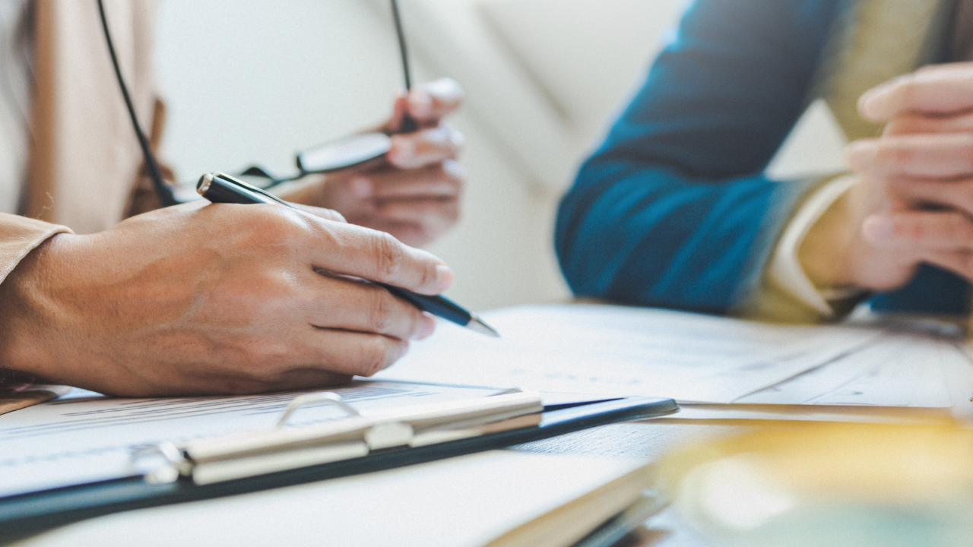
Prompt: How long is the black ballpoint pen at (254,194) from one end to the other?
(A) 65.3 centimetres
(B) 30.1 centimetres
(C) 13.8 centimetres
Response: C

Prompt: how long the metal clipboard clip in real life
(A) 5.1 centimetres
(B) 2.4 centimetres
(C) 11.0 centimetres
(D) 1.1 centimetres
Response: C

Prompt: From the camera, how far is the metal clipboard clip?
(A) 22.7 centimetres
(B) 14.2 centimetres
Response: A

